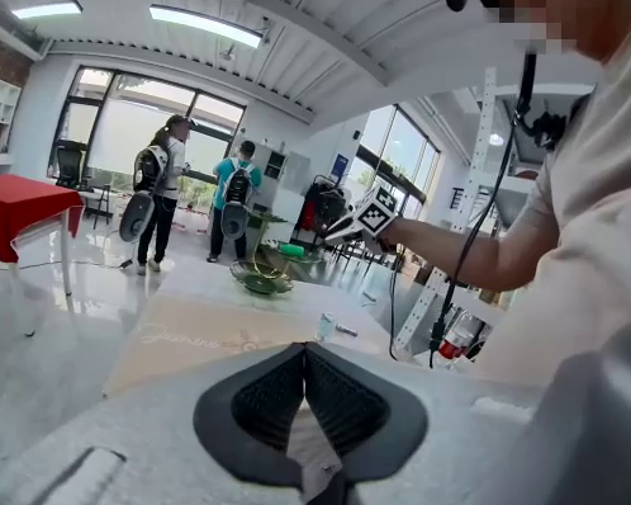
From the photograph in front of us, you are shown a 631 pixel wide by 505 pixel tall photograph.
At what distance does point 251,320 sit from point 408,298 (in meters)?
3.31

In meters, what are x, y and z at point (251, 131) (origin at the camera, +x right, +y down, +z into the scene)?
(-1.070, -2.059, 2.826)

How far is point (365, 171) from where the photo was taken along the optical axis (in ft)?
14.33

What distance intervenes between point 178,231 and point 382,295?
3.54m

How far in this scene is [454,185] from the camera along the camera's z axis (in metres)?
5.69

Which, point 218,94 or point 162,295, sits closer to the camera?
point 162,295

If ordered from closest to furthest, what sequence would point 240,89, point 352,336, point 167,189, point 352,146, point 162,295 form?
point 162,295 → point 352,336 → point 167,189 → point 240,89 → point 352,146

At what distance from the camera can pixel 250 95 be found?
2.63 m

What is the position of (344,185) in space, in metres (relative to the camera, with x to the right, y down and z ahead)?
(0.639, -1.479, 4.111)

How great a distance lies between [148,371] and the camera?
0.23m

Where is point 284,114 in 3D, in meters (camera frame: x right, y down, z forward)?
(-0.542, -2.494, 2.997)

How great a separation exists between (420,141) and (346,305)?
20.343 feet

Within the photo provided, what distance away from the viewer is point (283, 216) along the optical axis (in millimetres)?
3193

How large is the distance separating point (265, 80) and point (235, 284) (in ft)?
11.44

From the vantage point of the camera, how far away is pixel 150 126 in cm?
226.9

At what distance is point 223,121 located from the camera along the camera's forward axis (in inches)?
111.67

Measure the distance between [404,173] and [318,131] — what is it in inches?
117.96

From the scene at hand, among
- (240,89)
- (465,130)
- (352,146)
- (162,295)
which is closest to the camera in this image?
(162,295)

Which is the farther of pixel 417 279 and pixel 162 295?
pixel 417 279

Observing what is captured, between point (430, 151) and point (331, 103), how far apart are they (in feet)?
14.14

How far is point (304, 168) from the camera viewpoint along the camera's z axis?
3260mm

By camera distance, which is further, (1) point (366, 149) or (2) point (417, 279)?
(2) point (417, 279)

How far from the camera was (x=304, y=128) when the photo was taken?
3.25 m
